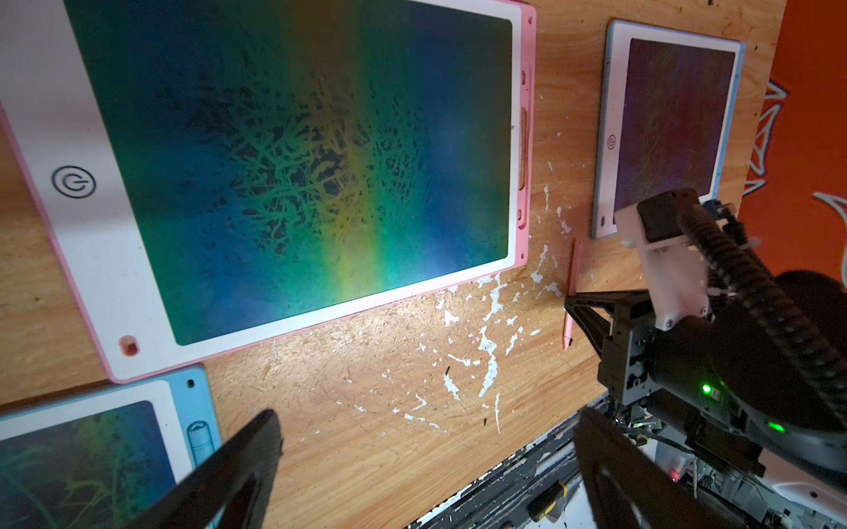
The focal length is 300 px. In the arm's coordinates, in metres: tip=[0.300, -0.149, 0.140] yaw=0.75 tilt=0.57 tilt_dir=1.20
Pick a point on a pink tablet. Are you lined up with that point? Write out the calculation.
Pink tablet: at (292, 174)
Where the gripper would land: (337, 301)
Error right in the image ~ -0.020 m
Error up in the image ~ 0.076 m
Image right, in the arm's axes = (cos(yaw), sin(yaw)) = (cos(0.75), sin(0.75)) = (0.732, 0.682)
Image up, in the arm's axes = (-sin(yaw), cos(yaw)) = (-0.682, 0.732)
Move = error right * image right + error up * image up = -0.020 * (0.732, 0.682) + 0.076 * (-0.682, 0.732) = (-0.066, 0.042) m
Target = tip + move = (0.300, -0.149) + (-0.066, 0.042) = (0.234, -0.107) m
Distance to move = sqrt((-0.066)**2 + 0.042**2) = 0.078 m
Lined up (within 0.02 m)? 0.078 >= 0.02, so no
